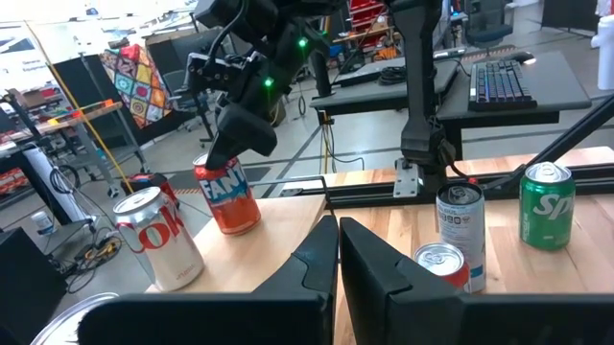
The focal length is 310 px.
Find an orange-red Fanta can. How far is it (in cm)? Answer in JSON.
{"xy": [227, 195], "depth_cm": 43.5}
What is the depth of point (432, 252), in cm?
36.1
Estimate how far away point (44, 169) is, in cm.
265.9
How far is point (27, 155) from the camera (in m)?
2.564
